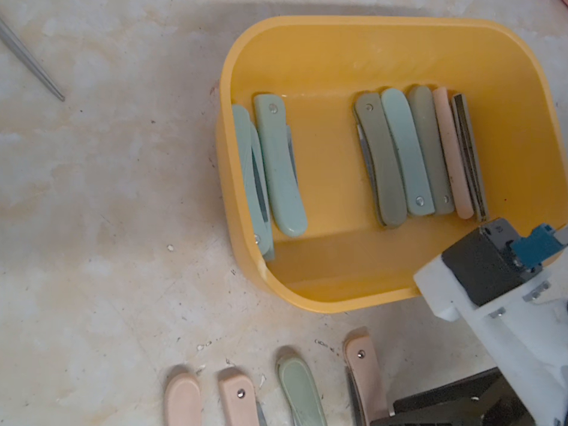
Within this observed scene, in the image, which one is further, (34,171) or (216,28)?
(216,28)

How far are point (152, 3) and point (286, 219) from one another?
0.567ft

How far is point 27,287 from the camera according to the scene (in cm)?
21.6

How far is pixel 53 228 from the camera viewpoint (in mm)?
227

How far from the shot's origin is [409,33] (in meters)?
0.296

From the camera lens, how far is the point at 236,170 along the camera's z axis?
0.718 ft

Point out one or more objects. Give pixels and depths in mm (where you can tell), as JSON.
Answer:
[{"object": "pink knife", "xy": [370, 407], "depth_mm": 290}, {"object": "yellow storage box", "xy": [376, 23]}]

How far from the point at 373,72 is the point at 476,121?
0.093 meters

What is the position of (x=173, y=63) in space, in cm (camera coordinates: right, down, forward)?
(-8.0, -9.8, 27.9)

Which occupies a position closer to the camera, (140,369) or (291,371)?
(140,369)

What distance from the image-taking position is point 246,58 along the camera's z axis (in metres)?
0.253

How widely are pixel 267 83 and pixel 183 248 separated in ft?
0.408

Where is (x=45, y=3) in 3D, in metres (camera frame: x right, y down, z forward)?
(-0.159, -0.130, 0.248)

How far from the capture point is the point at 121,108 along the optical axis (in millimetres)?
258

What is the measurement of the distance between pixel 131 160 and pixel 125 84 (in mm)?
50

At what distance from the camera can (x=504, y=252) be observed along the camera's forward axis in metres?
0.215

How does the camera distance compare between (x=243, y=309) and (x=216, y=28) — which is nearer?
(x=243, y=309)

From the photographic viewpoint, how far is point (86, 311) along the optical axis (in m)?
0.227
